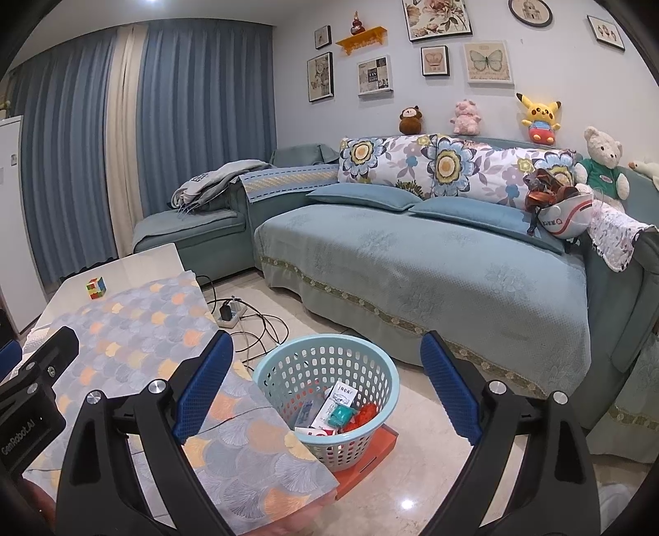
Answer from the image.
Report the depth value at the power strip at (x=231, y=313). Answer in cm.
The camera is 113.5cm from the power strip at (x=231, y=313).
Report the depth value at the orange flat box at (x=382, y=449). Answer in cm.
The camera is 49.4cm from the orange flat box at (x=382, y=449).
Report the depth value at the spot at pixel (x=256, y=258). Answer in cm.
The camera is 158.2cm from the spot at pixel (x=256, y=258).
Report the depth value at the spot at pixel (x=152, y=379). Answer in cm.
The camera is 32.5cm from the spot at pixel (x=152, y=379).
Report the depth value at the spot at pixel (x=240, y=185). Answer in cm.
The camera is 145.4cm from the spot at pixel (x=240, y=185).
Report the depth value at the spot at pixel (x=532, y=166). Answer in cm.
The camera is 75.6cm from the spot at pixel (x=532, y=166).
